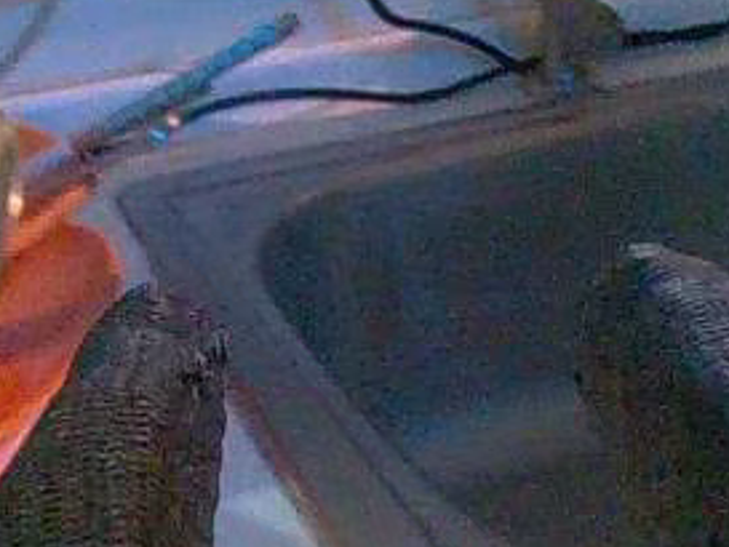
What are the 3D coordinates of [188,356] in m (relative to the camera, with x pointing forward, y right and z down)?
(0.088, -0.015, 0.007)

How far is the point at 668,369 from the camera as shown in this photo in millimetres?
85

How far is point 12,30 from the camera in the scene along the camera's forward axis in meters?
0.527

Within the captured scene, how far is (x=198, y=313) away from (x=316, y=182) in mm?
417

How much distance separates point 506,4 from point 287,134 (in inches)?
5.95

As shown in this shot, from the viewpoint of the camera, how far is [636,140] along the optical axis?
1.843 feet

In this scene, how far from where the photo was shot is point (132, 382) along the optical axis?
3.21 inches

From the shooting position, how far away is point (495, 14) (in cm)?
61.0

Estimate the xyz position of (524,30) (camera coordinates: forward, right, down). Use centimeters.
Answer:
(61.6, 9.1, -13.8)

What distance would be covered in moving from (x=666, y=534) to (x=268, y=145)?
482 mm

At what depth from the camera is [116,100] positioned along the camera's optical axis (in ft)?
1.815

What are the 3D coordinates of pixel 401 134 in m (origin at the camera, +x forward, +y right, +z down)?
(0.560, 0.019, -0.072)

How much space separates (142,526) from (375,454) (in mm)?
247

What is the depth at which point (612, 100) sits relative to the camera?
1.936 feet

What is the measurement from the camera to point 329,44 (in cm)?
59.1

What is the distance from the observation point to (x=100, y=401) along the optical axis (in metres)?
0.078
